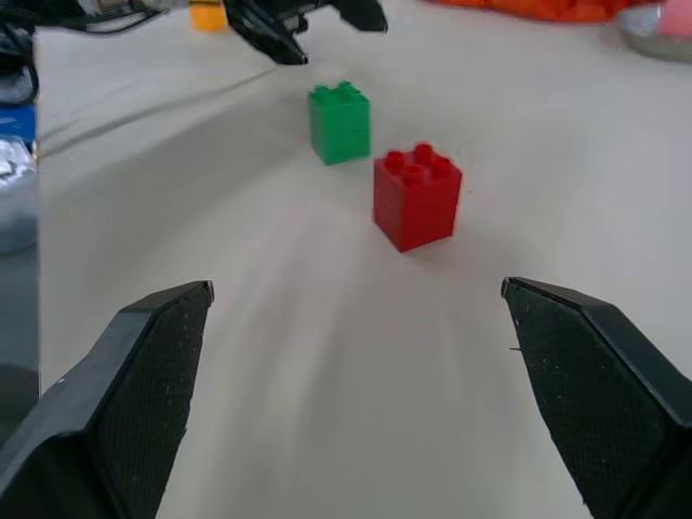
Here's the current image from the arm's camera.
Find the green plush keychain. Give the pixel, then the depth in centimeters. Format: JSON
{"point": null, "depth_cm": null}
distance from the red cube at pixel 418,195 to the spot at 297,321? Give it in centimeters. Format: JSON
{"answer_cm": 7.6}
